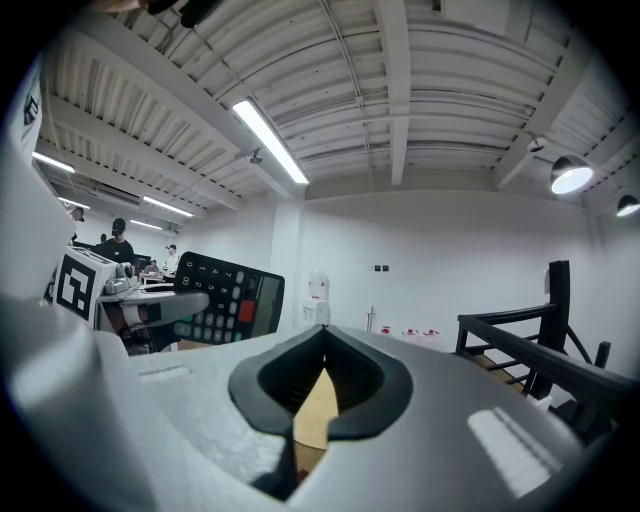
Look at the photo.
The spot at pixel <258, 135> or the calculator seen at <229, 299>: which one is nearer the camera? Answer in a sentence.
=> I'd say the calculator seen at <229, 299>.
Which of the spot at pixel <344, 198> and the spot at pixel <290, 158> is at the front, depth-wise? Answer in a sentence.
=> The spot at pixel <290, 158> is closer to the camera.
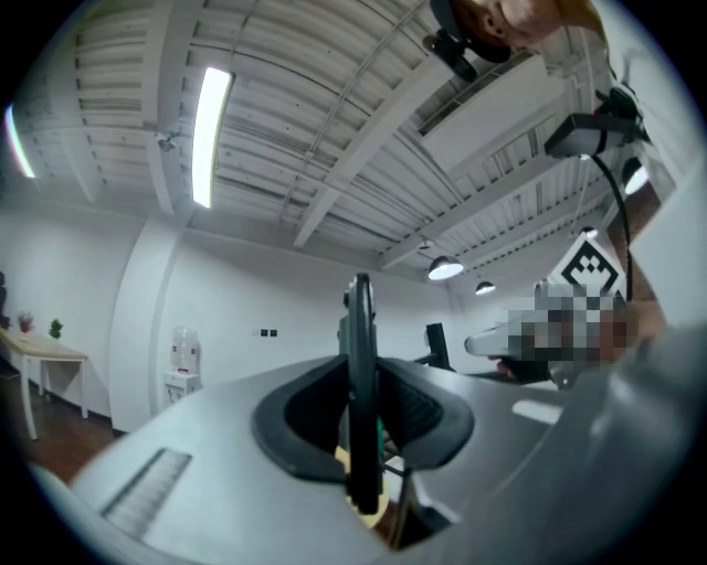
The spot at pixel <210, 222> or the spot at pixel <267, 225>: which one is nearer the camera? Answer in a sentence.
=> I'd say the spot at pixel <210, 222>.
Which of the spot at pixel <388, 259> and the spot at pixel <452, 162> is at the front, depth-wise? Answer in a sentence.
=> The spot at pixel <452, 162> is closer to the camera.
